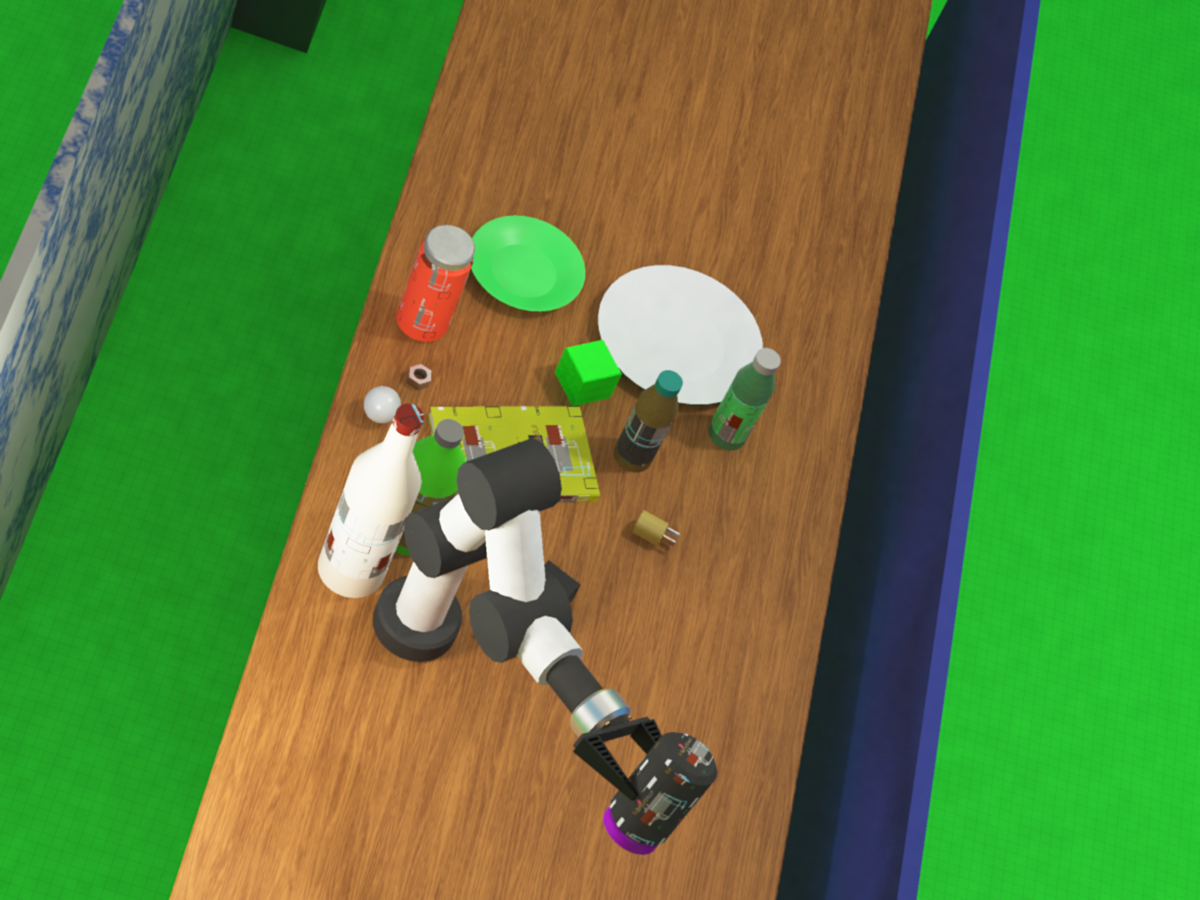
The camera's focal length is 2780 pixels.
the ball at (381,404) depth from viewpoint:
10 ft
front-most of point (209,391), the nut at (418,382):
The nut at (418,382)
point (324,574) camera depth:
10 ft
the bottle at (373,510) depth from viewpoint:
10 ft
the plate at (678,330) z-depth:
11 ft
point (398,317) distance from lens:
11 ft
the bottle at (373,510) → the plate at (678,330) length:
2 ft
